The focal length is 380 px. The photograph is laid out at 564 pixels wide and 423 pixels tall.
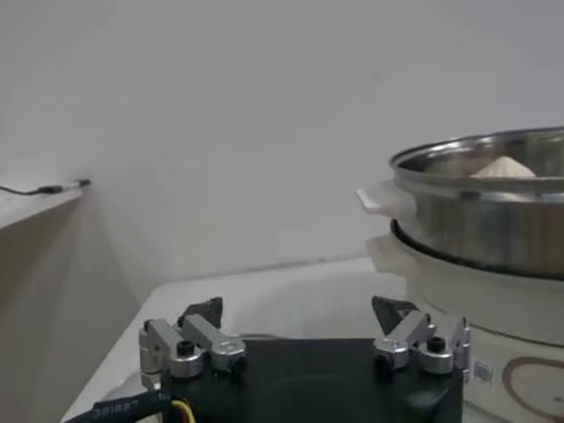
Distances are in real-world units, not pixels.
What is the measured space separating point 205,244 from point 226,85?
29.1cm

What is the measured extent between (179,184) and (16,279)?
15.21 inches

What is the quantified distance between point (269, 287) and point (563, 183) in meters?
0.48

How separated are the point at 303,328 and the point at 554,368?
298 millimetres

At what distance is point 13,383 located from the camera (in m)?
0.79

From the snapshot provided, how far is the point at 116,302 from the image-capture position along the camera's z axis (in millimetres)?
746

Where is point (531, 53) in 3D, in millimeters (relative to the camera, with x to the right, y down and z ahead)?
(422, -267, 637)

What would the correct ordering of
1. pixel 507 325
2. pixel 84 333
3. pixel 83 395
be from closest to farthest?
pixel 507 325 < pixel 83 395 < pixel 84 333

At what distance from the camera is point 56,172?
686mm

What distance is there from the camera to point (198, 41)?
0.63m

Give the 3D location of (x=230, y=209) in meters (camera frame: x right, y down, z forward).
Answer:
(-0.096, -0.003, 0.702)

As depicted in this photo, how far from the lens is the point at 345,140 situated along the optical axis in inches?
26.46

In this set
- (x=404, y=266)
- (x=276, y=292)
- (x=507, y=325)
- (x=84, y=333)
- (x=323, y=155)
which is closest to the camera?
(x=507, y=325)

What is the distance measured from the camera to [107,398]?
428 mm

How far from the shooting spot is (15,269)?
72.9 cm

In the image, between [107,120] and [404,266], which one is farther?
[107,120]

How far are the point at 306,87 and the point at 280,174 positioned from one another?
155 mm

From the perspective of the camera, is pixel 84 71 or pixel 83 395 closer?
pixel 83 395

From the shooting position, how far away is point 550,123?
0.67 m

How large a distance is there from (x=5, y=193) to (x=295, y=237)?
525 mm

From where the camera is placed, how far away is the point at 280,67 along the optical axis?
25.29 inches

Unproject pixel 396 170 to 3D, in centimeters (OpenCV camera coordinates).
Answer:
(10.9, -3.9, 36.1)

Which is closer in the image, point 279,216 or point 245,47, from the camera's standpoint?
point 245,47
